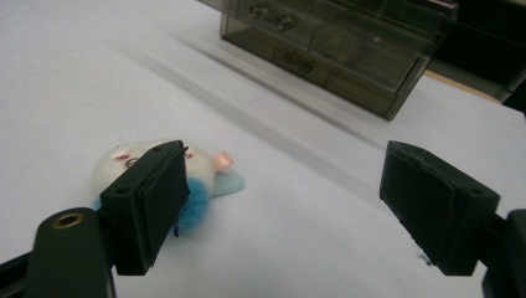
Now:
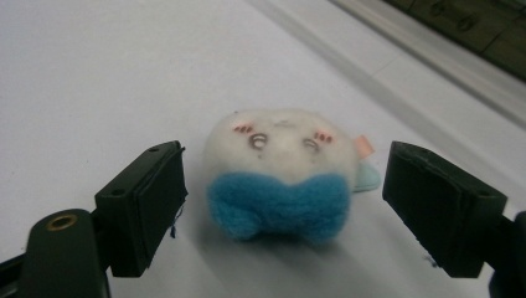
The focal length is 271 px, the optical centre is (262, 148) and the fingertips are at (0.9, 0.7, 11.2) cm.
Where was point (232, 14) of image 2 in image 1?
[125, 74]
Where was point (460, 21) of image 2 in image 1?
[304, 66]
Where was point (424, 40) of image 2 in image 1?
[284, 80]
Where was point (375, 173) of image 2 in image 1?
[239, 179]
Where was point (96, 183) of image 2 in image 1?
out of view
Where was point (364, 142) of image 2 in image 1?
[224, 156]
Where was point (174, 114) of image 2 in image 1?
[67, 157]
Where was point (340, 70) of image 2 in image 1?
[216, 108]
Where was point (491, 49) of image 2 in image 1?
[330, 83]
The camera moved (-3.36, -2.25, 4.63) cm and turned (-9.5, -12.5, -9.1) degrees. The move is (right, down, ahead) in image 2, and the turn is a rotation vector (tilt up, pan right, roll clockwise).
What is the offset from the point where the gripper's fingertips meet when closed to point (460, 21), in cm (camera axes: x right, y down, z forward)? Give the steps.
In image 1: (304, 66)
Lens distortion: small
Corrected for the turn = (304, 66) rotated by (9.5, 12.5, 9.1) degrees = (391, 20)
Shift in x = 391 − 460 = -69 px
Pixels from centre = 391 − 262 = 129 px
Depth = (focal length × move right − pixels from centre × move ahead) ÷ shift = (271 × (-3.36) − 129 × 4.63) ÷ (-69) = (-910.56 − 597.27) ÷ (-69) = -1507.83 ÷ (-69) = 21.9 cm
Right of the camera ≈ 16.2 cm
Down from the camera ≈ -10.4 cm
From the fingertips = (right, down, depth) − fingertips = (16.2, -10.4, 21.9) − (0.9, 0.7, 11.2) = (15.3, -11.1, 10.7) cm
Between the fingers? no
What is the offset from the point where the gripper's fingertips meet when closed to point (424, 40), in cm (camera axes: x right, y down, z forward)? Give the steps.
In image 1: (284, 80)
Lens distortion: small
Corrected for the turn = (284, 80) rotated by (9.5, 12.5, 9.1) degrees = (364, 35)
Shift in x = 364 − 424 = -60 px
Pixels from centre = 364 − 262 = 102 px
Depth = (focal length × move right − pixels from centre × move ahead) ÷ shift = (271 × (-3.36) − 102 × 4.63) ÷ (-60) = (-910.56 − 472.26) ÷ (-60) = -1382.82 ÷ (-60) = 23.0 cm
Right of the camera ≈ 14.0 cm
Down from the camera ≈ -9.3 cm
From the fingertips = (right, down, depth) − fingertips = (14.0, -9.3, 23.0) − (0.9, 0.7, 11.2) = (13.1, -10.0, 11.8) cm
Between the fingers? no
